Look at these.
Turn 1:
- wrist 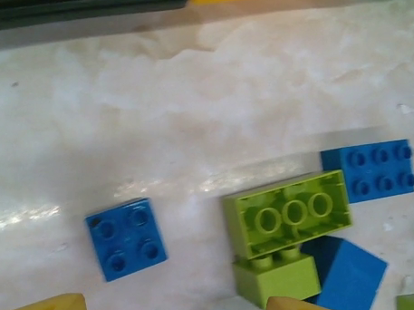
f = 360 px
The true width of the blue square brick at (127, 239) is 3.1 cm.
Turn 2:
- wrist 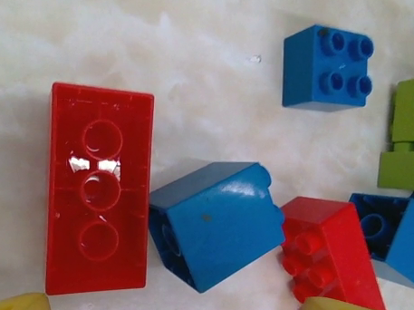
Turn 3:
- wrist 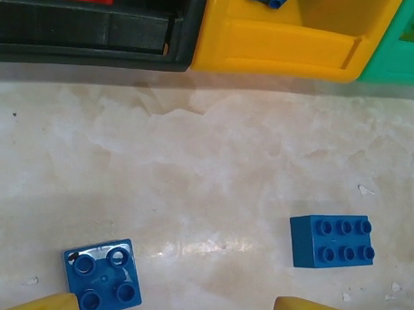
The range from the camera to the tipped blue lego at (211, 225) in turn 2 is 11.8 cm.
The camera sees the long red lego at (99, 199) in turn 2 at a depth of 11.3 cm.
